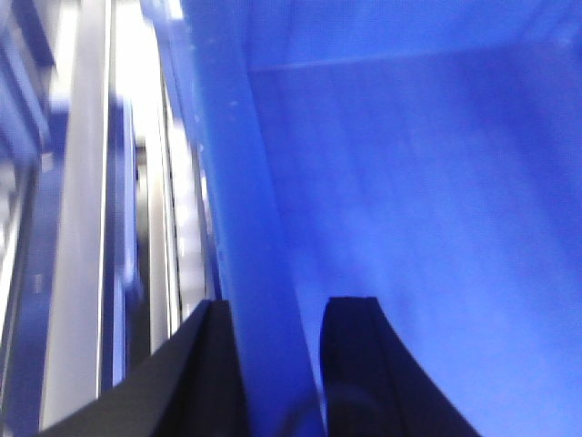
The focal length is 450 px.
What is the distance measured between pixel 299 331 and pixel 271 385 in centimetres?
1.5

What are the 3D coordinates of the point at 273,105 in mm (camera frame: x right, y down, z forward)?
(-5, -68, 325)

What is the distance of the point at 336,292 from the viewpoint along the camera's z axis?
0.877 feet

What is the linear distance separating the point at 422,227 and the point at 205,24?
189mm

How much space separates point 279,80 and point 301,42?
33 mm

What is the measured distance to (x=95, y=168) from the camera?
1.383 ft

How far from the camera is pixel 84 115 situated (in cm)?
45.4

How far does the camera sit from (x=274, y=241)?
4.74 inches

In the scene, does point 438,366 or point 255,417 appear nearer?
point 255,417

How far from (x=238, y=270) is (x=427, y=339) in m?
0.192

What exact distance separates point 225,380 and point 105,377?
0.279 metres

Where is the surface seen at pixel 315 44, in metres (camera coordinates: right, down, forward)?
(0.024, -0.108, 0.316)

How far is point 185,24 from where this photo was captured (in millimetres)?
170

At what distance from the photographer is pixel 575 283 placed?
288mm

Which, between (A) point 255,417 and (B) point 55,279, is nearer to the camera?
(A) point 255,417

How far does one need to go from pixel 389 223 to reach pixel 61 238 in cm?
27.3

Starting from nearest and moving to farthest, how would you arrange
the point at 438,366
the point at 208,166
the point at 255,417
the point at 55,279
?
the point at 255,417 → the point at 208,166 → the point at 438,366 → the point at 55,279

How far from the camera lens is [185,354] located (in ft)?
0.288

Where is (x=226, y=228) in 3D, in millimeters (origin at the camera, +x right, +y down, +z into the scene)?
(-15, 8, 123)

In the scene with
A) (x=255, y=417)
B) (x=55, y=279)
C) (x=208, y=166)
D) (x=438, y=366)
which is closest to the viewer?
(x=255, y=417)

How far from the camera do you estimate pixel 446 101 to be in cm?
33.1

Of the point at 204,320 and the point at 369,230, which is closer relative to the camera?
the point at 204,320

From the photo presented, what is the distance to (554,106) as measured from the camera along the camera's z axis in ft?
1.109
